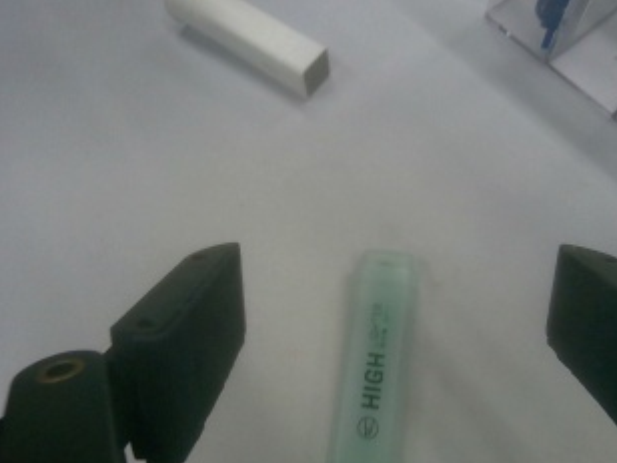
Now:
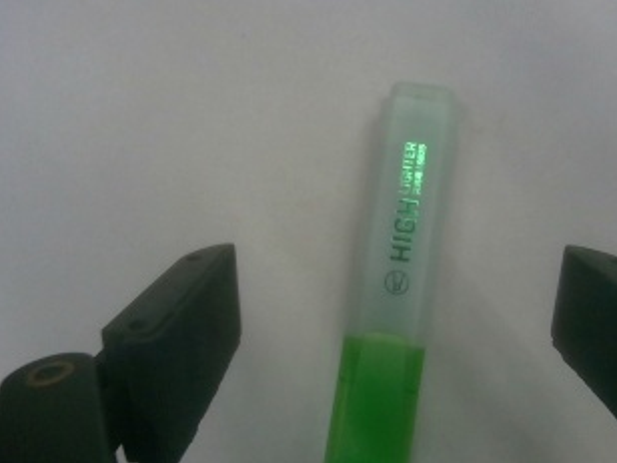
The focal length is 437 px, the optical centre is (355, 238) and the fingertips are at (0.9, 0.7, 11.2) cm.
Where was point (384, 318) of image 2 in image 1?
[357, 461]
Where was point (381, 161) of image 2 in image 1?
[354, 317]
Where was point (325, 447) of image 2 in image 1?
out of view
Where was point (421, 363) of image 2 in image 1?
out of view
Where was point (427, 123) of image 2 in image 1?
[391, 285]
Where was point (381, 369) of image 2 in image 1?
out of view
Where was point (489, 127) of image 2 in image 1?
[447, 281]
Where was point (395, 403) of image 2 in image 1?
out of view
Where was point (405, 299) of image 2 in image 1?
[376, 442]
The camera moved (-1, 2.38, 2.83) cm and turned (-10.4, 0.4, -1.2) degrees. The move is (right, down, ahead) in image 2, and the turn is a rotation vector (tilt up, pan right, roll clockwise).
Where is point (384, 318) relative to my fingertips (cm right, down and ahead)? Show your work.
In image 1: (357, 461)
Lens distortion: small
With the camera's turn undone = (357, 461) rotated by (10.4, -0.4, 1.2) degrees = (350, 369)
Shift in y = 369 − 318 = 51 px
Pixels from centre = 369 − 238 = 131 px
Depth = (focal length × move down − pixels from centre × move ahead) ÷ shift = (437 × 2.38 − 131 × 2.83) ÷ 51 = (1040.06 − 370.73) ÷ 51 = 669.33 ÷ 51 = 13.1 cm
Right of the camera = (x − centre x) × depth ÷ focal length = (384 − 355) × 13.1 ÷ 437 = 0.9 cm
Down from the camera = (y − centre y) × depth ÷ focal length = (318 − 238) × 13.1 ÷ 437 = 2.4 cm
From the fingertips = (right, down, depth) − fingertips = (0.9, 2.4, 13.1) − (0.9, 0.7, 11.2) = (0.0, 1.7, 1.9) cm
Between the fingers? no
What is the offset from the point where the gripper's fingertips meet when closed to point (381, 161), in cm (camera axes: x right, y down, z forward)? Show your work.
In image 1: (354, 317)
Lens distortion: small
With the camera's turn undone = (354, 317) rotated by (10.4, -0.4, 1.2) degrees = (350, 237)
Shift in y = 237 − 161 = 76 px
Pixels from centre = 237 − 238 = -1 px
Depth = (focal length × move down − pixels from centre × move ahead) ÷ shift = (437 × 2.38 − (-1) × 2.83) ÷ 76 = (1040.06 − (-2.83)) ÷ 76 = 1042.89 ÷ 76 = 13.7 cm
Right of the camera = (x − centre x) × depth ÷ focal length = (381 − 355) × 13.7 ÷ 437 = 0.8 cm
Down from the camera = (y − centre y) × depth ÷ focal length = (161 − 238) × 13.7 ÷ 437 = -2.4 cm
From the fingertips = (right, down, depth) − fingertips = (0.8, -2.4, 13.7) − (0.9, 0.7, 11.2) = (-0.1, -3.1, 2.5) cm
Between the fingers? no
